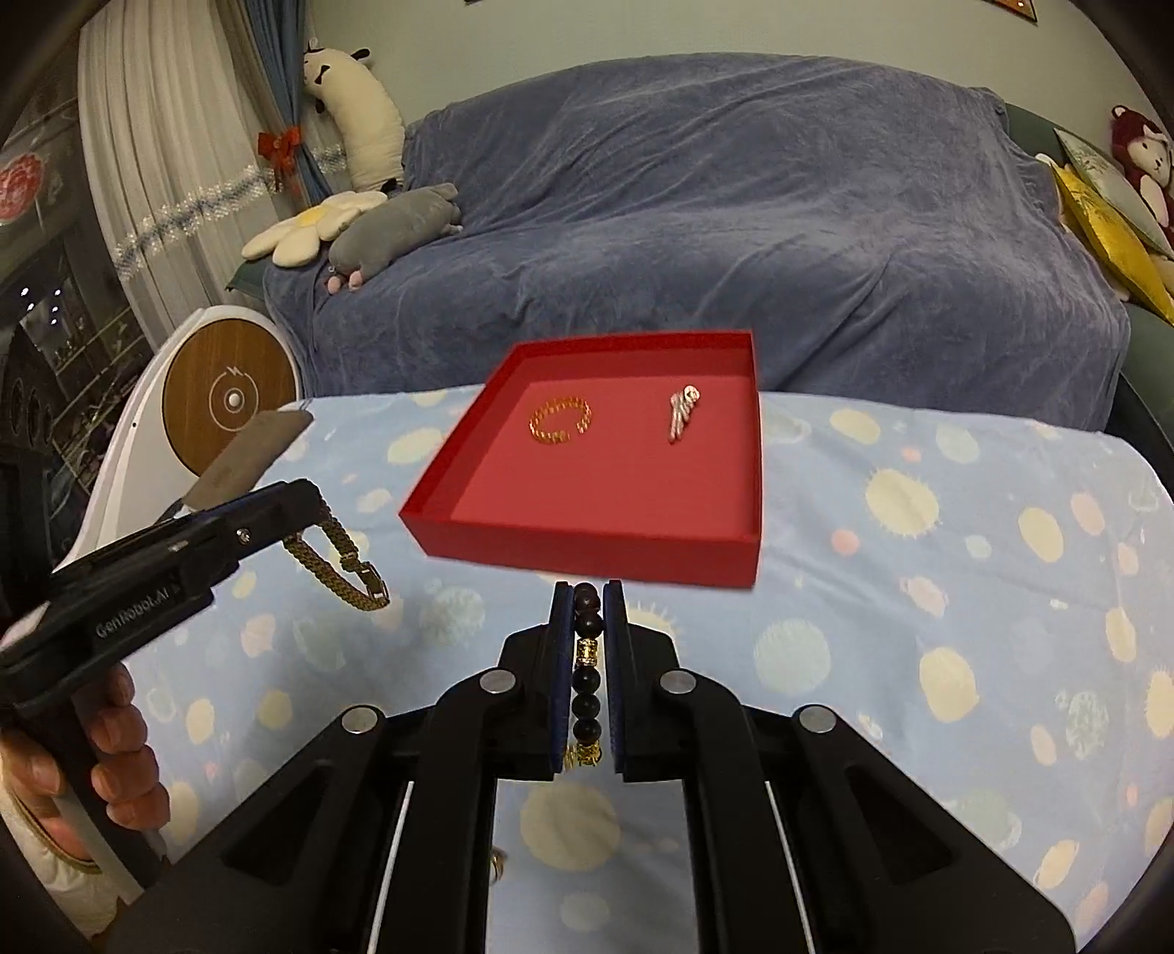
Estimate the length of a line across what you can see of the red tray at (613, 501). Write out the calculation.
Actual size: about 25.4 cm
Edge pixels: (434, 459), (760, 459)
Size in pixels = 760 - 434 = 326 px
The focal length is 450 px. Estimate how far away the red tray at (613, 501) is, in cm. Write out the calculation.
Depth = focal length * actual size / size in pixels = 450 * 25.4 / 326 = 35.1 cm
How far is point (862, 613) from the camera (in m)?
0.225
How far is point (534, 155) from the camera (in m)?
1.099
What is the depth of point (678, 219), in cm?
84.9
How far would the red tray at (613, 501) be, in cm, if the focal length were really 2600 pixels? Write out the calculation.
Depth = focal length * actual size / size in pixels = 2600 * 25.4 / 326 = 202.6 cm
